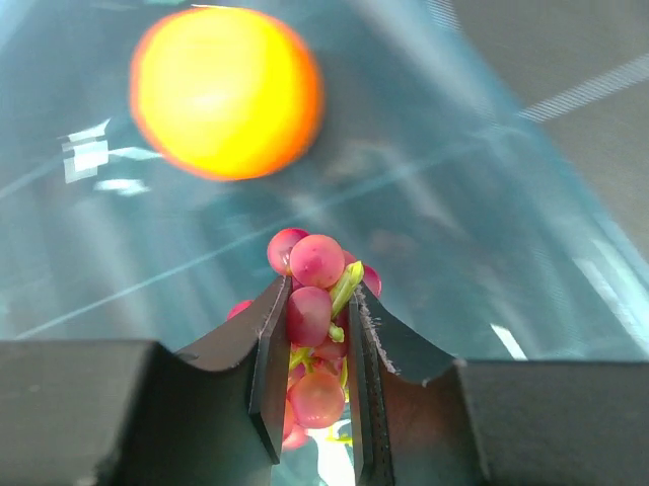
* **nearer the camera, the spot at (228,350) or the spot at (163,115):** the spot at (228,350)
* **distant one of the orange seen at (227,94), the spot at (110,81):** the spot at (110,81)
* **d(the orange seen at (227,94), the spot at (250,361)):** 4.9 in
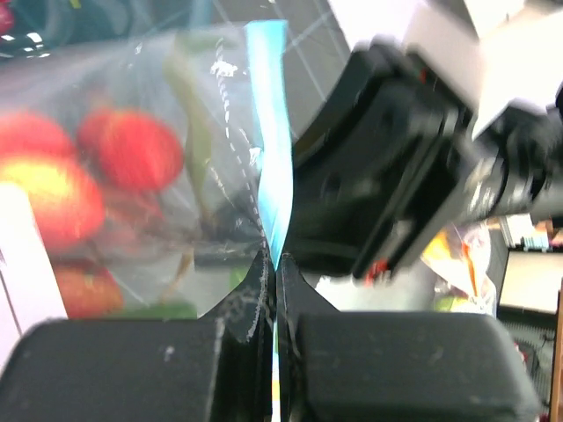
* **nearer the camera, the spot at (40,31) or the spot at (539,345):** the spot at (40,31)
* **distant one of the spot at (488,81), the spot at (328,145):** the spot at (328,145)
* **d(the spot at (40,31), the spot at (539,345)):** 117.1 in
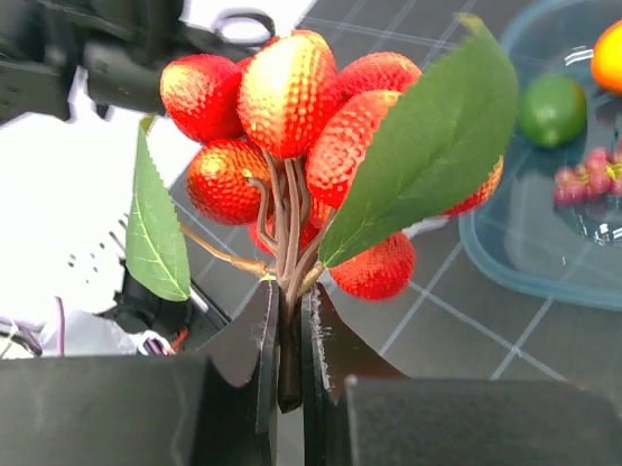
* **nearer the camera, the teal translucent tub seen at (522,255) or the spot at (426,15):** the teal translucent tub seen at (522,255)
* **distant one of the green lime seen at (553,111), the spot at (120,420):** the green lime seen at (553,111)
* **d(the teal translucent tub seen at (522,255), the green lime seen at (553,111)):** 6.0 in
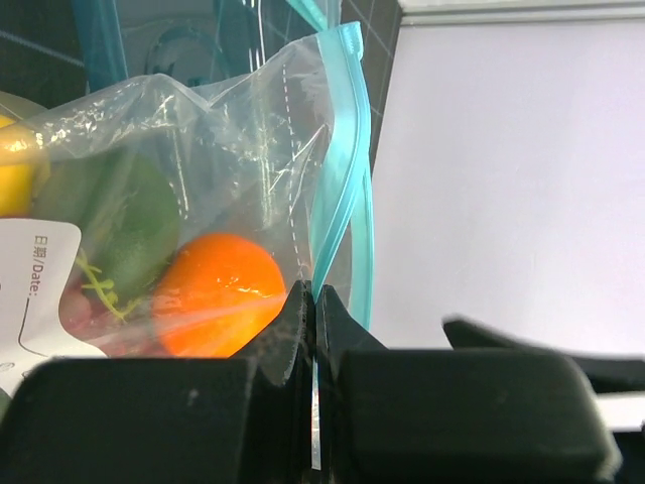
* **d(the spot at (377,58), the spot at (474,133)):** 8.9 in
